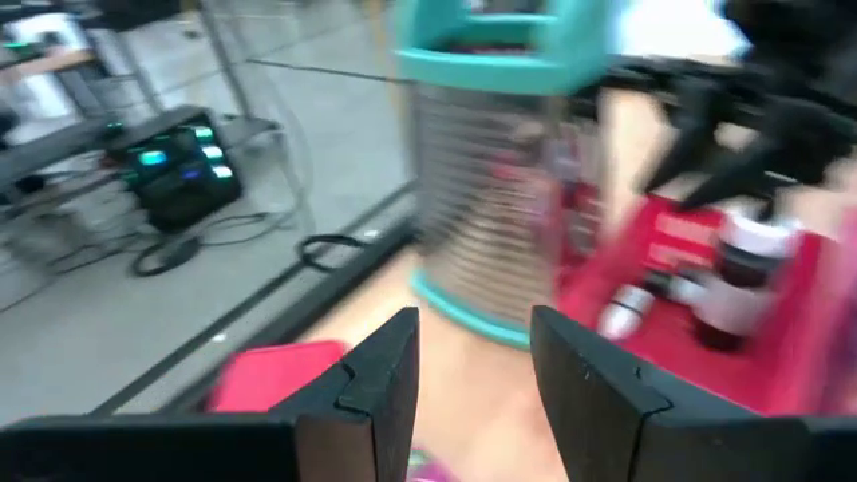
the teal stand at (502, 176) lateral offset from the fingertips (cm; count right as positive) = 3.0
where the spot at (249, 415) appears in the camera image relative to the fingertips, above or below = below
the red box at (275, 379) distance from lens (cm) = 22.0
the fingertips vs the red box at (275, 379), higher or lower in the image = higher
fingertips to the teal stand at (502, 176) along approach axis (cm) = 14.9
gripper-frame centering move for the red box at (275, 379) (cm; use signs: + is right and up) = -9.1, -8.5
